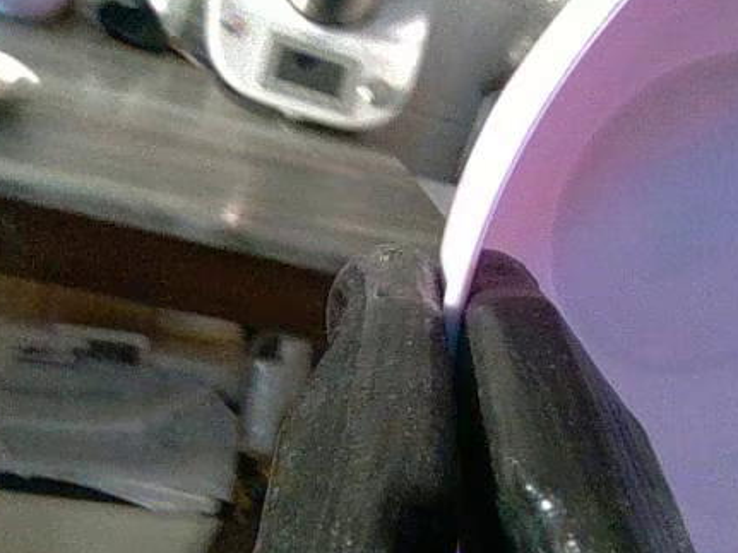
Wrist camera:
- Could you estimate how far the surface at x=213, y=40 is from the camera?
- 82 cm
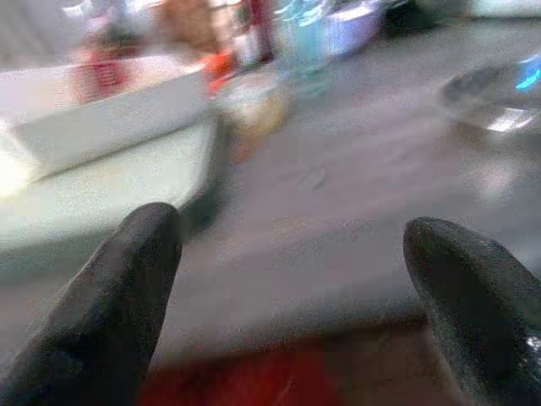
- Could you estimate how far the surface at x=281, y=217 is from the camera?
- 23 cm
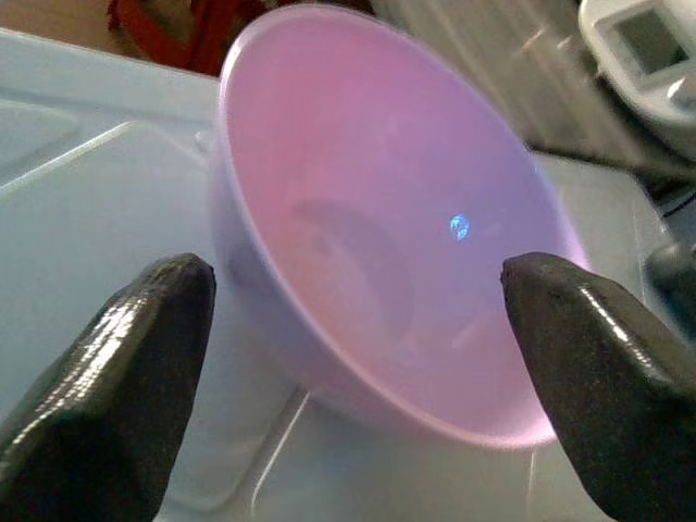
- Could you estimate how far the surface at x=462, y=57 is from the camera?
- 32 cm
